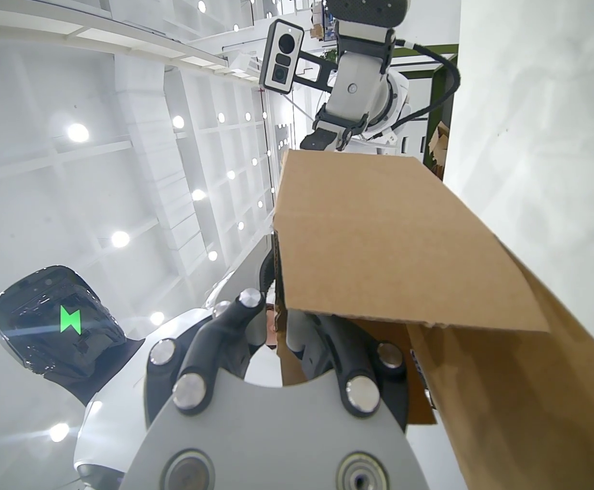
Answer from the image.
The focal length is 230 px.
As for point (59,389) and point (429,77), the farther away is point (59,389).
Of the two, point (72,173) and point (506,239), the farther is point (72,173).
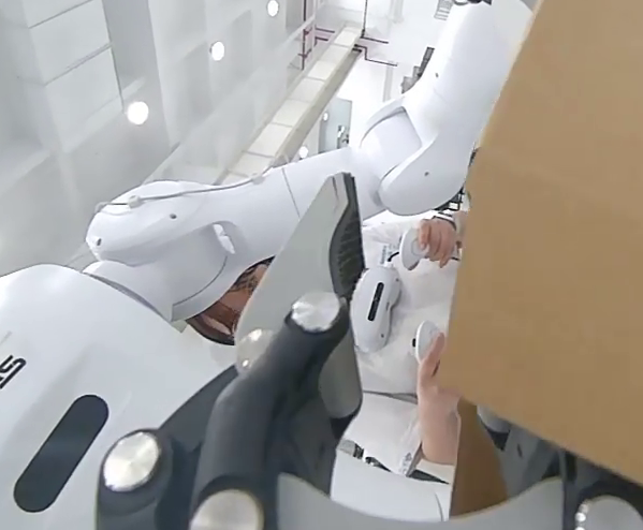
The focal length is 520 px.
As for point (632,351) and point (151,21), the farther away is point (151,21).
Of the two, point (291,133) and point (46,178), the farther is point (291,133).
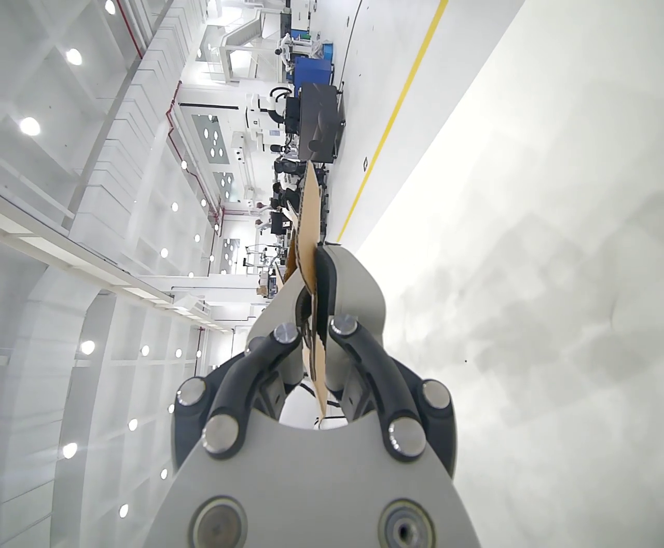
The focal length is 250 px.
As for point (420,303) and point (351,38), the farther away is point (351,38).
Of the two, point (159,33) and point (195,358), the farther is point (195,358).
